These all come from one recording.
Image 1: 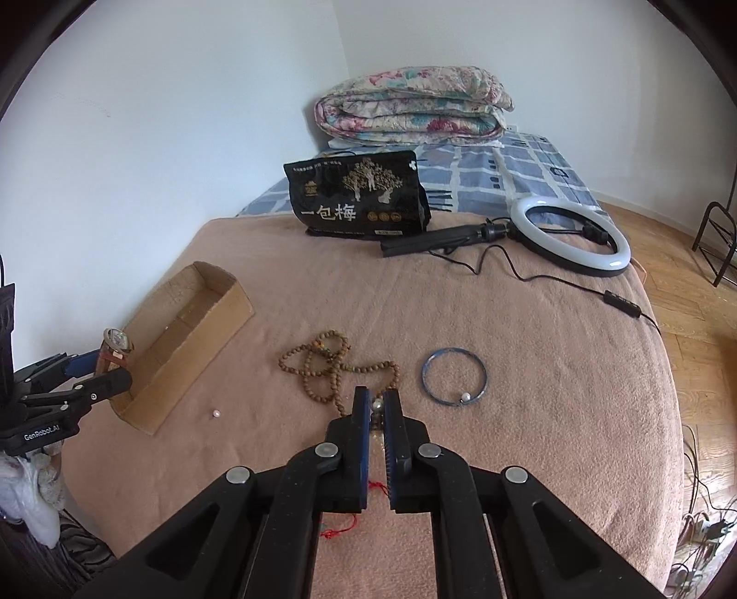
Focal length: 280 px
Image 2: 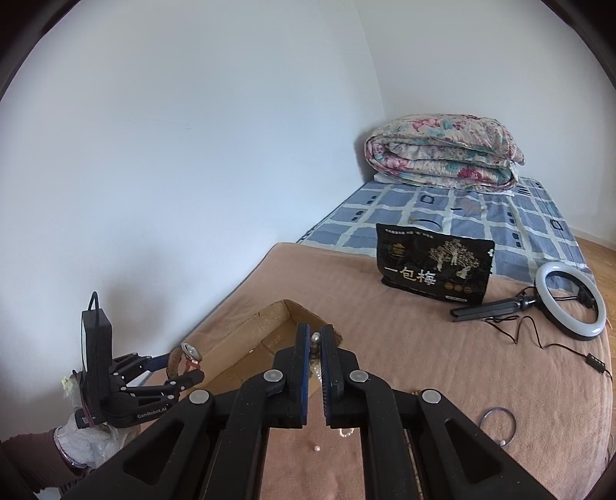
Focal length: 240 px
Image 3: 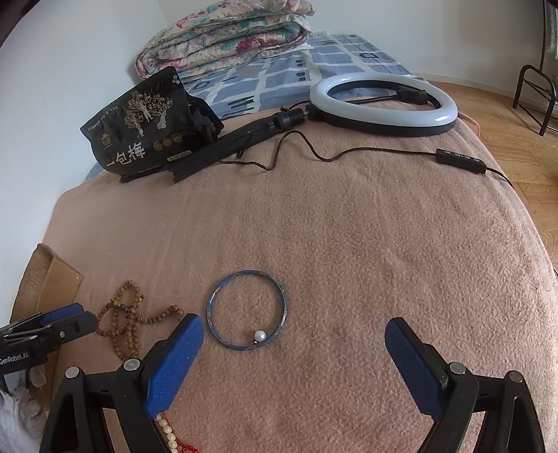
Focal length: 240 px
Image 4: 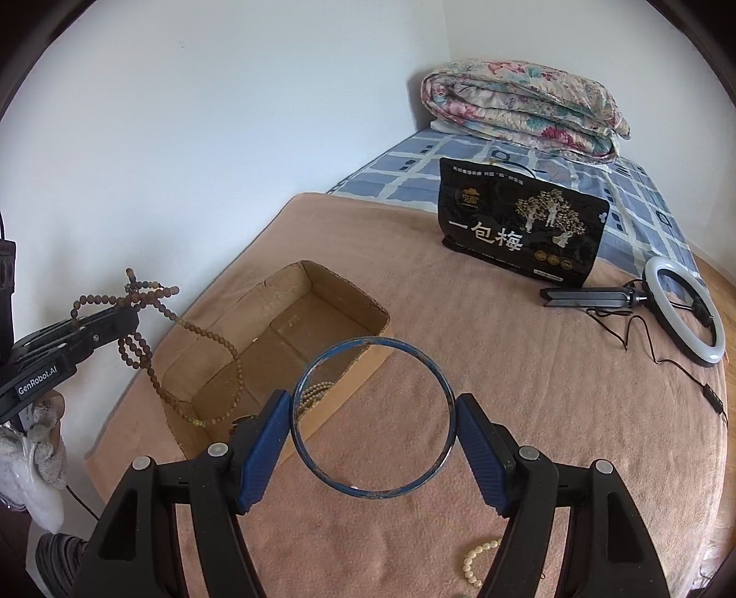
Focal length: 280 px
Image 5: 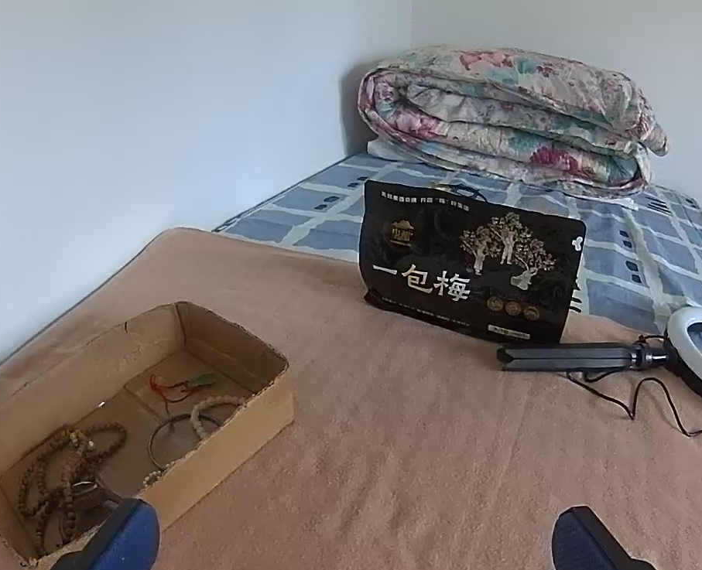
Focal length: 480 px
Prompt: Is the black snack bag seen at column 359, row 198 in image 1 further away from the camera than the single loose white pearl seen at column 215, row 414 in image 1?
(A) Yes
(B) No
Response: (A) Yes

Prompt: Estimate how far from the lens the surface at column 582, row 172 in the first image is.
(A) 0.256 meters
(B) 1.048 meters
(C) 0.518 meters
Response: (B) 1.048 meters

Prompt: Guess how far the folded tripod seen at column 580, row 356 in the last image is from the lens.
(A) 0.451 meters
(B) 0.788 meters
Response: (A) 0.451 meters

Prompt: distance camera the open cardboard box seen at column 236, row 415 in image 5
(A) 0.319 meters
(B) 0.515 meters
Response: (A) 0.319 meters

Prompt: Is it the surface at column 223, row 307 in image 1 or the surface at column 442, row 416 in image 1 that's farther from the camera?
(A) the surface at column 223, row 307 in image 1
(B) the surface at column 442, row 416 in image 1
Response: (A) the surface at column 223, row 307 in image 1

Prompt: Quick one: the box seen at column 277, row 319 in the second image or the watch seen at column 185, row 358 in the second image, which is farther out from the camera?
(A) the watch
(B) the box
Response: (B) the box

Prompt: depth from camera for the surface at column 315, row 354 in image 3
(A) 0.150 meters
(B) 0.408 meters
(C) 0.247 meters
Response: (A) 0.150 meters

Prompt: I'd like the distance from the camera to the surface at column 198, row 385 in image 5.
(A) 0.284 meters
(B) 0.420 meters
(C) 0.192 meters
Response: (B) 0.420 meters

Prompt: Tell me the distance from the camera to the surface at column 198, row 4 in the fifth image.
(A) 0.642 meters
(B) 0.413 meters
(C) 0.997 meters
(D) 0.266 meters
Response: (A) 0.642 meters

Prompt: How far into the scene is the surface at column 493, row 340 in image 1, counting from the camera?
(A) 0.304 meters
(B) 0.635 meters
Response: (A) 0.304 meters

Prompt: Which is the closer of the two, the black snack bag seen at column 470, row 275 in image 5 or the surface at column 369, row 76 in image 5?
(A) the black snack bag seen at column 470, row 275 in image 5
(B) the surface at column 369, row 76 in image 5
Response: (A) the black snack bag seen at column 470, row 275 in image 5

